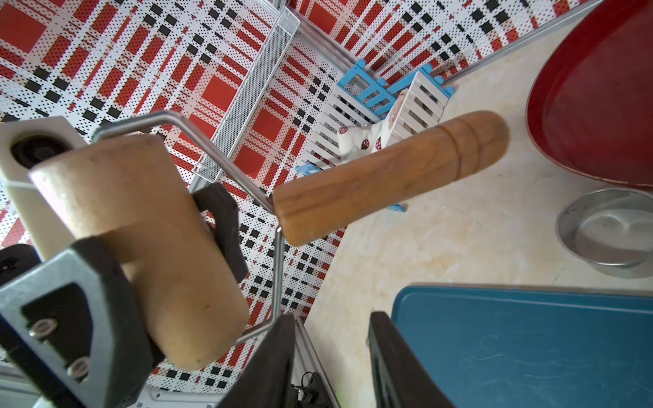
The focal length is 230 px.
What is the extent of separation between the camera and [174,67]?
57.8cm

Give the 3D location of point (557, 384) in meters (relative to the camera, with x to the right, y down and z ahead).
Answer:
(0.213, 0.161, 0.212)

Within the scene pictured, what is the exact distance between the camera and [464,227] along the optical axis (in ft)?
1.204

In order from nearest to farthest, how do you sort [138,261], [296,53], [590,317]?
[138,261]
[590,317]
[296,53]

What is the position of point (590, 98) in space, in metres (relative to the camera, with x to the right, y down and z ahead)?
(0.338, -0.123, 0.293)

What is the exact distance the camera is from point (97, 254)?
7.2 centimetres

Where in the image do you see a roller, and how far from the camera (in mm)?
(142, 225), 79 mm

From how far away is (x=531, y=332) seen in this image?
0.242 m

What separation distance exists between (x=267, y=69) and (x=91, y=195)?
0.612 meters

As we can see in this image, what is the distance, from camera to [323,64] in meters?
0.726

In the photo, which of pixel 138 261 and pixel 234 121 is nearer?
pixel 138 261

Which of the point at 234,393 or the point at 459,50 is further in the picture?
the point at 459,50

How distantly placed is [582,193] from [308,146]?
1.927ft

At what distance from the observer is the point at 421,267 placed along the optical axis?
0.405 meters

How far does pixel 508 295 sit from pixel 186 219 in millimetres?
344

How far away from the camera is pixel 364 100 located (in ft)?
2.437

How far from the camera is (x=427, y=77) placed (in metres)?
0.524

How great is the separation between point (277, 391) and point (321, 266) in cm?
69.6
